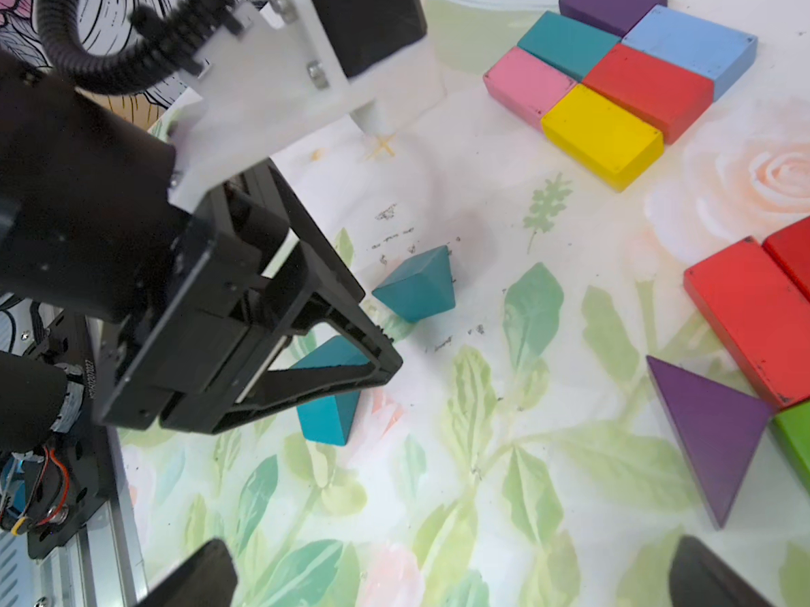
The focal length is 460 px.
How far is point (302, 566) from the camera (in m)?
0.229
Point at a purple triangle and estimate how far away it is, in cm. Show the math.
Position in the image: (708, 429)
Endpoints: (680, 443), (770, 405)
Apparent size = sqrt((770 - 680)^2 + (443 - 405)^2) = 98 px
True size ≈ 3.1 cm
Depth = focal length * true size / apparent size = 460 * 3.1 / 98 = 14.6 cm
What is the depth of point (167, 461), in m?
0.298
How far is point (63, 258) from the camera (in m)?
0.126
